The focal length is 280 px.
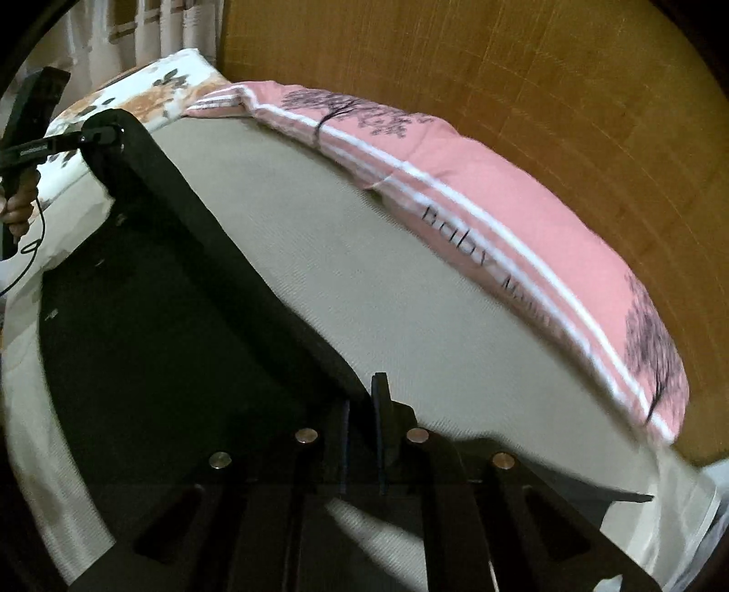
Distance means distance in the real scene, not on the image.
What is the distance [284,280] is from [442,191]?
18.9 cm

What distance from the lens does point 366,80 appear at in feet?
1.38

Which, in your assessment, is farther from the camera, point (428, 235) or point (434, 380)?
point (428, 235)

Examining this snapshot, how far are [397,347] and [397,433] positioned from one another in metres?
0.17

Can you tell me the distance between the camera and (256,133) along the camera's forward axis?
0.40 meters

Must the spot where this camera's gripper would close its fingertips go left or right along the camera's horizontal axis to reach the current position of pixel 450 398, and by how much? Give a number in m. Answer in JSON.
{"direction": "right", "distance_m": 0.079}

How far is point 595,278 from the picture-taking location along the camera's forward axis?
23.6 centimetres

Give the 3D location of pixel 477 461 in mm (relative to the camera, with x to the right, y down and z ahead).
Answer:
(33, 44, 68)

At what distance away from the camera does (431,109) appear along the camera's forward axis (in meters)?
0.38

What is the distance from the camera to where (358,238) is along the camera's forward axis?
0.31m

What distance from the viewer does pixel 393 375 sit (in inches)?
9.55

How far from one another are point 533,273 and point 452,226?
0.330 ft

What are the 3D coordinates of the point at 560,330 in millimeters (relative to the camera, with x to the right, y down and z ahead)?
(217, 23, 256)

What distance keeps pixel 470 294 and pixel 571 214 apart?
6.60 inches

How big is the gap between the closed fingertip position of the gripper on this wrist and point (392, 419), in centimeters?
4.1

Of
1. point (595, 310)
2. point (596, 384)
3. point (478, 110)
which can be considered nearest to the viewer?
point (595, 310)

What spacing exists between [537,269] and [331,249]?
0.22m

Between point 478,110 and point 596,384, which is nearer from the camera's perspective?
point 596,384

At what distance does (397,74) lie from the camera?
370 mm

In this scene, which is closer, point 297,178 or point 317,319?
point 317,319

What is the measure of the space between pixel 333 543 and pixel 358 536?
0.02 metres

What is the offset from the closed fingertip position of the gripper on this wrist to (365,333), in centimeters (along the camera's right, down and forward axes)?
(0.0, -1.5, 12.9)

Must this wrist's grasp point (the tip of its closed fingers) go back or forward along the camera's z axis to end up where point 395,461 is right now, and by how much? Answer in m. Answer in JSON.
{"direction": "back", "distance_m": 0.055}

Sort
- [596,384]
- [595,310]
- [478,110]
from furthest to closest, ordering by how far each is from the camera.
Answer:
[478,110]
[596,384]
[595,310]

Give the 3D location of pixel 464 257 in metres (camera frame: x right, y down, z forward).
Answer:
(0.112, -0.057, 0.296)

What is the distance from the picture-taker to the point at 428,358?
25.6cm

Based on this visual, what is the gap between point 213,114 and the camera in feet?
1.36
